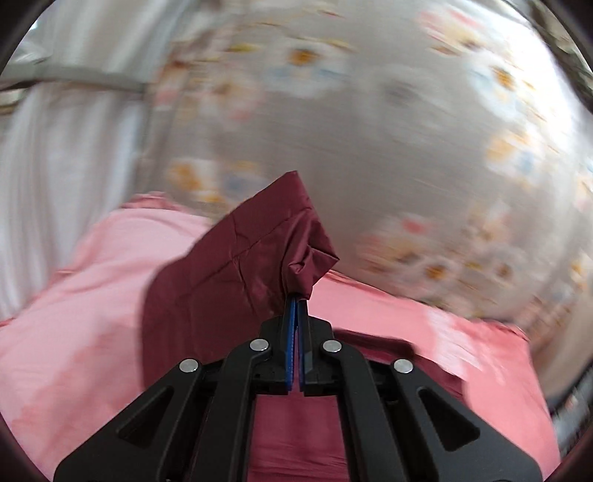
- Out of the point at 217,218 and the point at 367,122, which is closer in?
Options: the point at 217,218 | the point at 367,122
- the point at 367,122
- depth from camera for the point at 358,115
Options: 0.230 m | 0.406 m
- 0.406 m
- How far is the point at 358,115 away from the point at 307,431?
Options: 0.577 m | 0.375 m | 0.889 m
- 0.577 m
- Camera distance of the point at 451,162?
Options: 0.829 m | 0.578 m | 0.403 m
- 0.403 m
